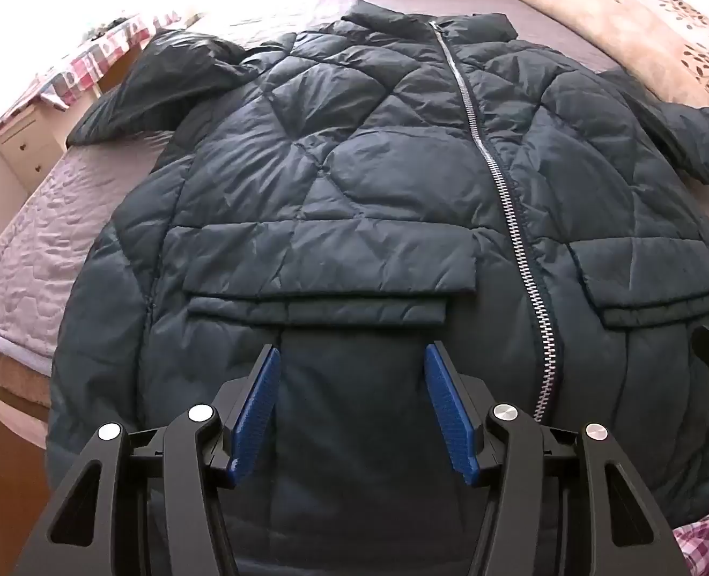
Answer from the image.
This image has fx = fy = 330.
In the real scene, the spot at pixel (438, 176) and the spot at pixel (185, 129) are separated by 219 millimetres, point to point.
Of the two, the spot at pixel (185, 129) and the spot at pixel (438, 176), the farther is the spot at pixel (185, 129).
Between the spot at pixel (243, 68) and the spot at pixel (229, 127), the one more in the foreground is the spot at pixel (229, 127).
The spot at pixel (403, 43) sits 296 millimetres from the camera.
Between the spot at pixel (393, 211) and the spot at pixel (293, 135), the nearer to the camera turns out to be the spot at pixel (393, 211).
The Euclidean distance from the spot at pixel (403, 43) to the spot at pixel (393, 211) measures 275 millimetres.
